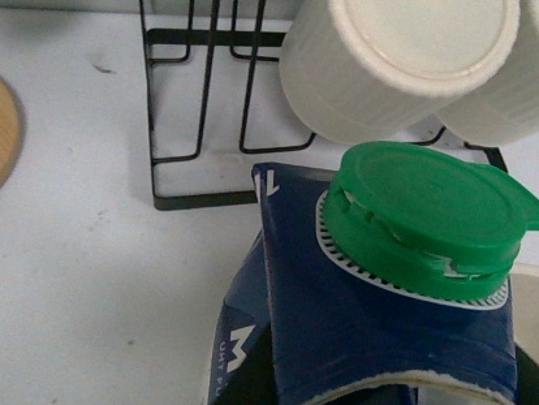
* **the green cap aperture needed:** 3 cm.
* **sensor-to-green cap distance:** 7 cm.
